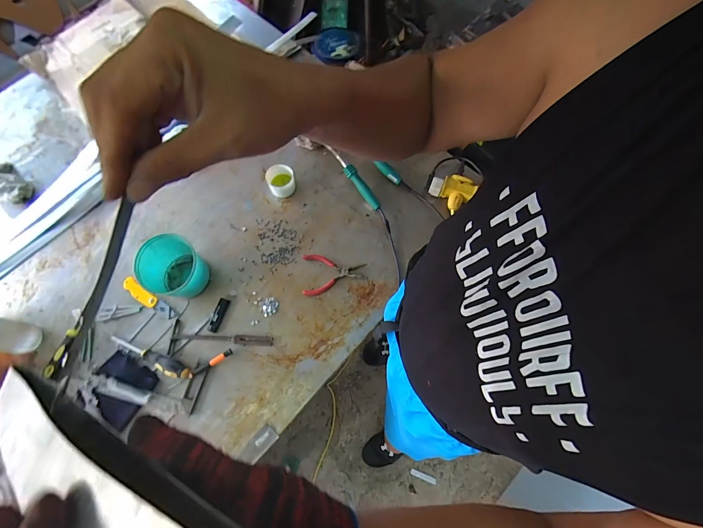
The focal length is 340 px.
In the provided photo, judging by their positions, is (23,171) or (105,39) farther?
(105,39)

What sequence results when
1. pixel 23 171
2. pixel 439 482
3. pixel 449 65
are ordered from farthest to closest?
pixel 439 482 > pixel 23 171 > pixel 449 65

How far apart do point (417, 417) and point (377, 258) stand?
0.364 metres

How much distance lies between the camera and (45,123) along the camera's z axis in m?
0.934

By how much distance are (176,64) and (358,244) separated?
0.679 meters

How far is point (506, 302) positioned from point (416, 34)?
2.335m

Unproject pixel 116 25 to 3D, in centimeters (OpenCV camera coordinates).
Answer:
(-67.5, -68.5, 98.3)

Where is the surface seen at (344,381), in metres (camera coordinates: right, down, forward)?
(-0.030, 0.497, 1.451)

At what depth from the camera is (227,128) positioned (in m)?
0.192

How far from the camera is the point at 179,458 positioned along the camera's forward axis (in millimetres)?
171

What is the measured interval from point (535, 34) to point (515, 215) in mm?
136

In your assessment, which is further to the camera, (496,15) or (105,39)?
(496,15)

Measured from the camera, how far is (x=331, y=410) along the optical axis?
4.682 ft

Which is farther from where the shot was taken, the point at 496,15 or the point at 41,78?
the point at 496,15

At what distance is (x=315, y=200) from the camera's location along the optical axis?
35.03 inches

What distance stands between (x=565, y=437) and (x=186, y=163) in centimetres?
30.1

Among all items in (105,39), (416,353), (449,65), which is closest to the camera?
(449,65)

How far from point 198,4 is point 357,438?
5.403 ft

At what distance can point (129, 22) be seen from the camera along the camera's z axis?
0.980 m

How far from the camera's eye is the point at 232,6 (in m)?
1.075

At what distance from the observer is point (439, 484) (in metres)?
1.316

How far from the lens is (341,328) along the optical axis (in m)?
0.775

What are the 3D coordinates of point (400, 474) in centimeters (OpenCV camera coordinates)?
(19.2, 82.0, 133.4)
